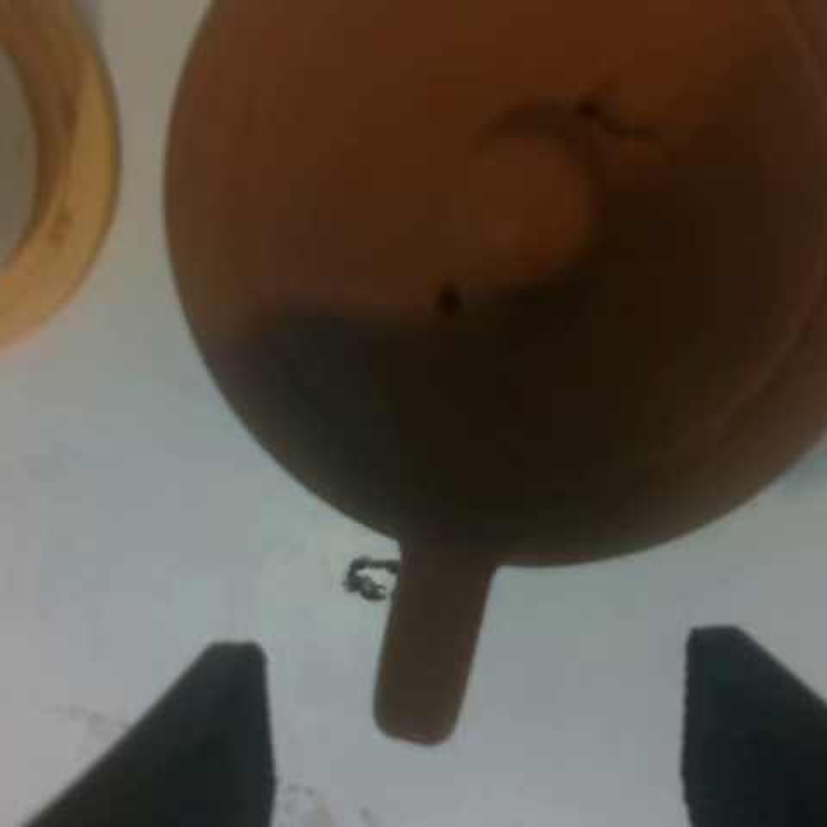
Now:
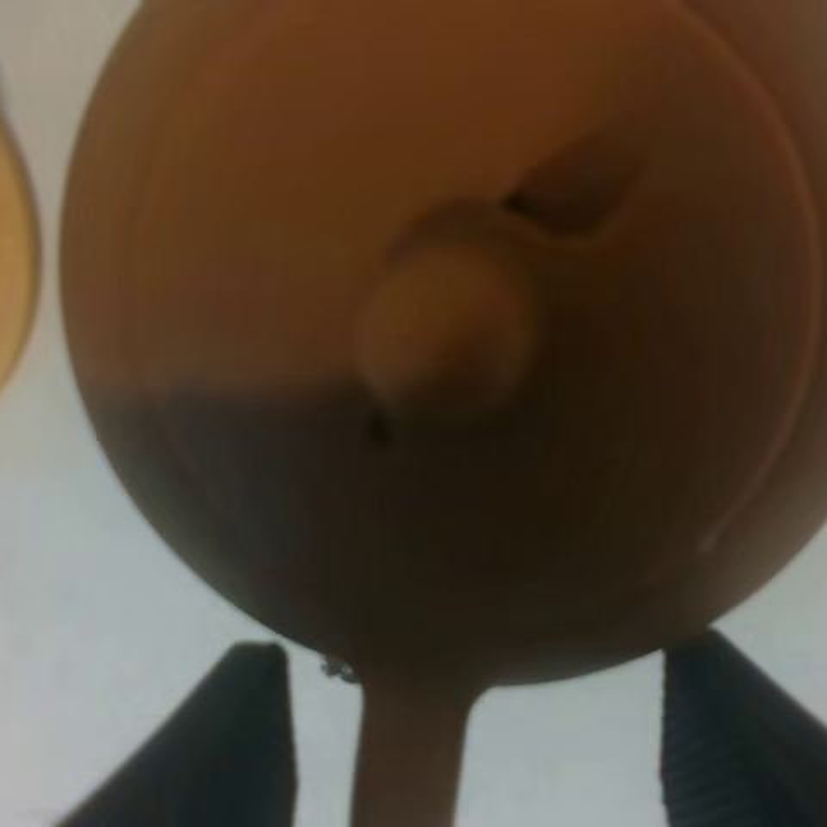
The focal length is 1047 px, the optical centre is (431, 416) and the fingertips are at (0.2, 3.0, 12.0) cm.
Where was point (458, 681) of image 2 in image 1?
[484, 550]
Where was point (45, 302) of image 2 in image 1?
[123, 214]
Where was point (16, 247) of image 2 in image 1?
[98, 164]
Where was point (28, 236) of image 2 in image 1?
[110, 154]
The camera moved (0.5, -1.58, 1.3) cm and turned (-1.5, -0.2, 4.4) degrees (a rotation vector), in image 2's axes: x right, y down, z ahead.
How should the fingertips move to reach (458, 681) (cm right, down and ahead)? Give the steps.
Same point in image 1: (484, 550)
Lens distortion: small
Corrected for the turn = (484, 550) rotated by (1.5, 0.2, -4.4) degrees = (497, 518)
Shift in y = 518 - 681 = -163 px
Pixels from centre = 518 - 416 = 102 px
Depth = (focal length * move down - pixels from centre * move ahead) / shift = (1047 * (-1.58) - 102 * 1.3) / (-163) = (-1654.26 - 132.6) / (-163) = -1786.86 / (-163) = 11.0 cm
Right of the camera = (x - centre x) * depth / focal length = (458 - 431) * 11.0 / 1047 = 0.3 cm
Down from the camera = (y - centre y) * depth / focal length = (681 - 416) * 11.0 / 1047 = 2.8 cm
From the fingertips = (right, down, depth) - fingertips = (0.3, 2.8, 11.0) - (0.2, 3.0, 12.0) = (0.1, -0.2, -1.0) cm
Would the fingertips close on that exact spot? yes
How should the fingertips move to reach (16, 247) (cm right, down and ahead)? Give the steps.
Same point in image 1: (98, 164)
Lens distortion: small
Corrected for the turn = (98, 164) rotated by (1.5, 0.2, -4.4) degrees = (80, 162)
Shift in y = 162 - 247 = -85 px
Pixels from centre = 162 - 416 = -254 px
Depth = (focal length * move down - pixels from centre * move ahead) / shift = (1047 * (-1.58) - (-254) * 1.3) / (-85) = (-1654.26 - (-330.2)) / (-85) = -1324.06 / (-85) = 15.6 cm
Right of the camera = (x - centre x) * depth / focal length = (16 - 431) * 15.6 / 1047 = -6.2 cm
Down from the camera = (y - centre y) * depth / focal length = (247 - 416) * 15.6 / 1047 = -2.5 cm
From the fingertips = (right, down, depth) - fingertips = (-6.2, -2.5, 15.6) - (0.2, 3.0, 12.0) = (-6.4, -5.5, 3.6) cm
Would the fingertips close on that exact spot? no
